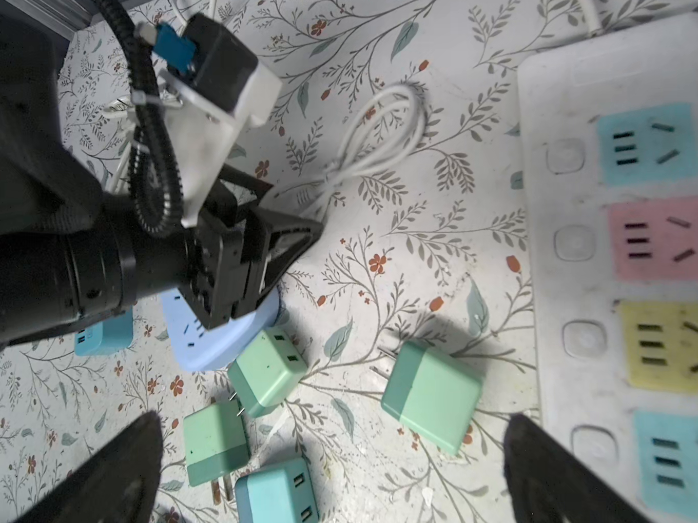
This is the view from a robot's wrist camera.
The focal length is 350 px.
[request] To bring the blue socket block at (x=695, y=454) to the teal plug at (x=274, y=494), is the motion to the right or to the left in the image?
[a] left
[b] right
[reply] a
[request] Camera-relative depth: does the blue socket block at (x=695, y=454) move closer or farther to get to the teal plug?
[a] closer
[b] farther
[reply] b
[request] On the image's horizontal axis, does the white power strip fall left or right of the teal plug?
[a] right
[b] left
[reply] a
[request] The teal plug is the target. Does the white power strip need to go farther from the camera or closer to it to reach it? Pick one.
[a] closer
[b] farther
[reply] b
